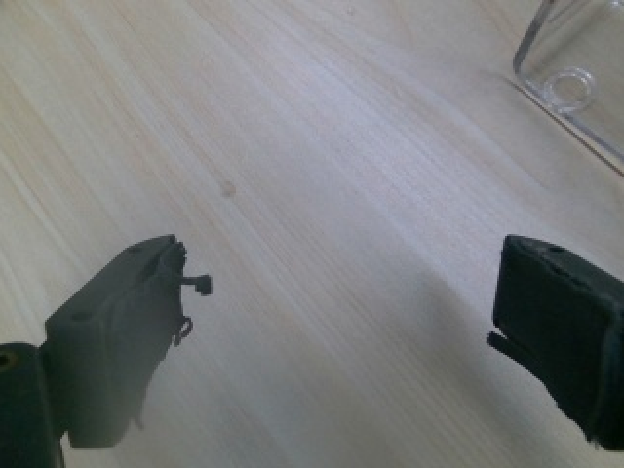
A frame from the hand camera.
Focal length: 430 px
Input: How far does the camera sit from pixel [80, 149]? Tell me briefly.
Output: In camera coordinates, pixel [80, 149] has a depth of 6.9 in.
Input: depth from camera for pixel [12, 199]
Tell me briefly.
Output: Looking through the camera, pixel [12, 199] is about 7.0 in away.
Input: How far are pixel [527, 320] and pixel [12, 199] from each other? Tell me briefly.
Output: As the crow flies, pixel [527, 320] to pixel [12, 199] is 7.8 in.
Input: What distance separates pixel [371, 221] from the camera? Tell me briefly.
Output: Pixel [371, 221] is at a depth of 5.9 in.
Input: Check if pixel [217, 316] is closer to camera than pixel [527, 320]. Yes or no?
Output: No.
